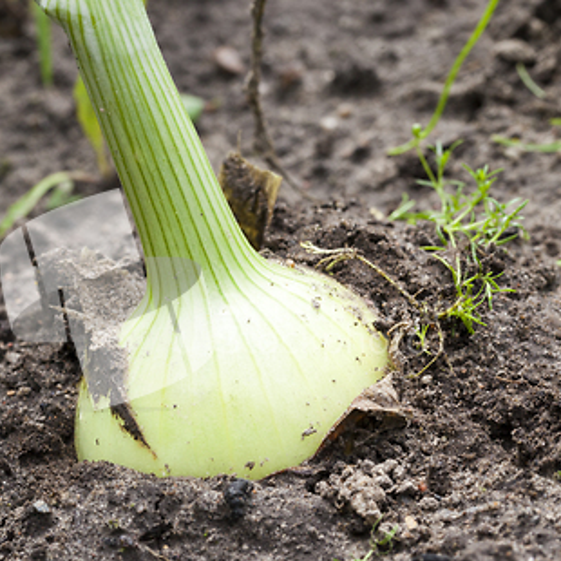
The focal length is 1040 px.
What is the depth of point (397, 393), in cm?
25.3
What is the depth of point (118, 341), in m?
0.259
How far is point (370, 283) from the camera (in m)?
0.275
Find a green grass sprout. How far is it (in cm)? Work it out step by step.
Position in the image: (465, 230)
Edges: (451, 147), (482, 324)
Size in pixels = √((482 - 451)² + (324 - 147)²) = 180 px
Real size ≈ 4.9 cm
Depth = focal length · real size / size in pixels = 1040 · 4.9 / 180 = 28.3 cm
